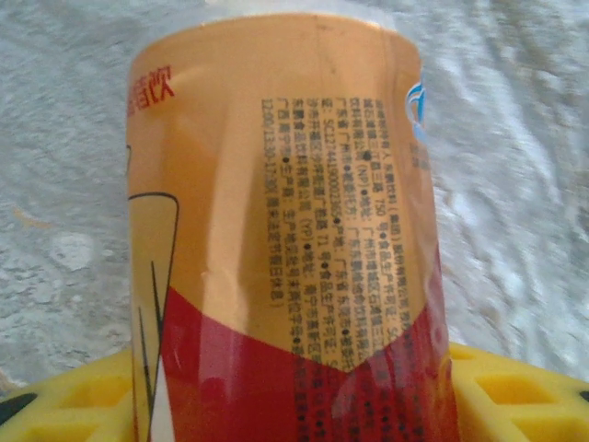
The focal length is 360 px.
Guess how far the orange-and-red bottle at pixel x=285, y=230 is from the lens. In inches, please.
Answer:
The depth is 2.0 inches.
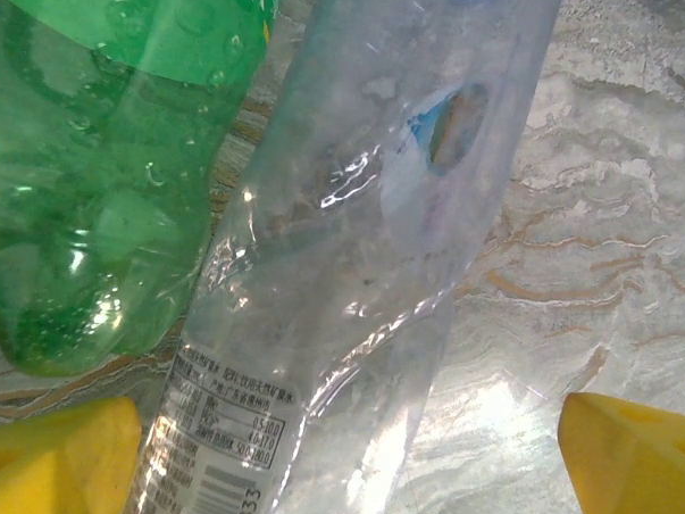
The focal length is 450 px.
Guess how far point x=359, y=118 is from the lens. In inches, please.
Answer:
The depth is 4.8 inches.
